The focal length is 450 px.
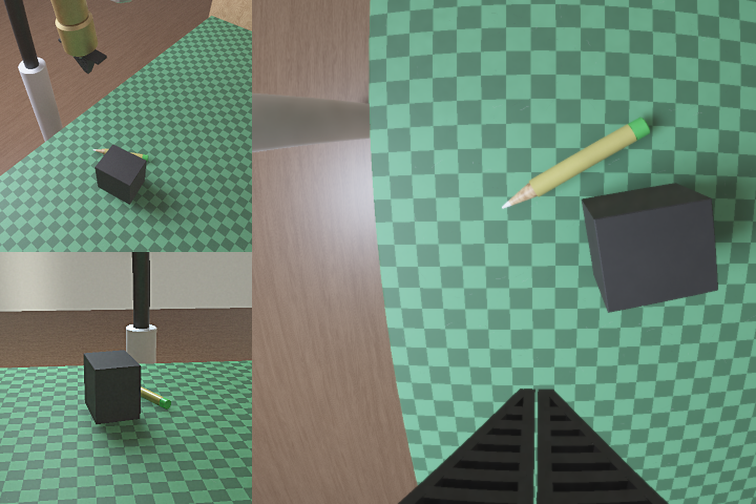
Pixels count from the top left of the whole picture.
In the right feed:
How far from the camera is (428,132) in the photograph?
38.7 cm

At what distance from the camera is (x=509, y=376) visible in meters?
0.449

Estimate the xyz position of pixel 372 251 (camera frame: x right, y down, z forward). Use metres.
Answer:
(-0.351, -0.001, 1.152)

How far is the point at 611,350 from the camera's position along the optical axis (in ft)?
1.421

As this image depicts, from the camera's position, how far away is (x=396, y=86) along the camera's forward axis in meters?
0.378

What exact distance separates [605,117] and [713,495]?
49.5cm

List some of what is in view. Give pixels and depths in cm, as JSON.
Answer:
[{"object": "box", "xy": [651, 245], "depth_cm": 30.9}, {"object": "marker", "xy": [582, 161], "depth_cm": 36.8}]

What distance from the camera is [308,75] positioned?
1.035m

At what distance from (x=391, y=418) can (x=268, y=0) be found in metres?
1.278

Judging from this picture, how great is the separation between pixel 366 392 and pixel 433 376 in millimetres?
943

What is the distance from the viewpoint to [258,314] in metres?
1.236

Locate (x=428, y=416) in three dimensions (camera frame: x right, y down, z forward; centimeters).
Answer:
(-8.7, 18.2, 47.1)

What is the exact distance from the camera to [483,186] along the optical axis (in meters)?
0.397

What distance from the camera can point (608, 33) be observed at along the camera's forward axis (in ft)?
1.154
